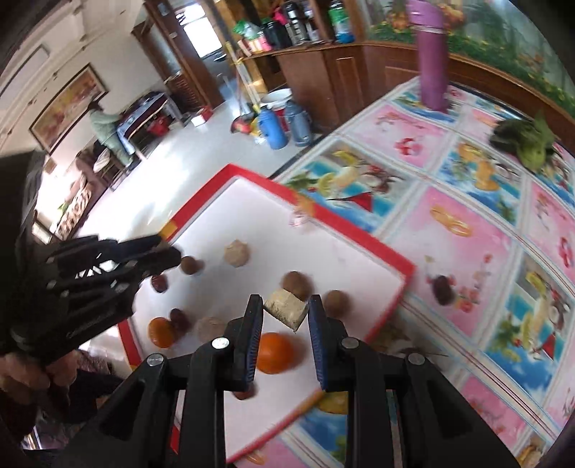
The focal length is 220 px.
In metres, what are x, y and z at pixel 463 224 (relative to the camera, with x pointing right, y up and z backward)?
(0.193, 0.021, -0.181)

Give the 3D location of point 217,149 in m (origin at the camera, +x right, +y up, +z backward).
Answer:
(-0.682, 0.942, -2.016)

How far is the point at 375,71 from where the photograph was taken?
0.946 metres

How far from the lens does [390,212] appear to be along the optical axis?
0.220 metres

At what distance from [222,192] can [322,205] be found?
0.144 metres

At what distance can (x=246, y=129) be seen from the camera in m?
1.951

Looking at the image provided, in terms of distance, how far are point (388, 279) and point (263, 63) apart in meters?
2.084

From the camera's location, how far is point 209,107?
111.14 inches

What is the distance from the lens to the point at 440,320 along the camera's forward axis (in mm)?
149

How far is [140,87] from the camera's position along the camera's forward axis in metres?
2.966

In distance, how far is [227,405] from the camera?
15.3 cm

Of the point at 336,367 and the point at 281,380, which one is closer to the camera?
the point at 336,367

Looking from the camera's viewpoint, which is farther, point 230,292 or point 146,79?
point 146,79

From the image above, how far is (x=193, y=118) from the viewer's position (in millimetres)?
2671

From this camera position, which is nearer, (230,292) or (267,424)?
(267,424)

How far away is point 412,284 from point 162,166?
2.917 meters

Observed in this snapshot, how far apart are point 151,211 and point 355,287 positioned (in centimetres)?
217.5
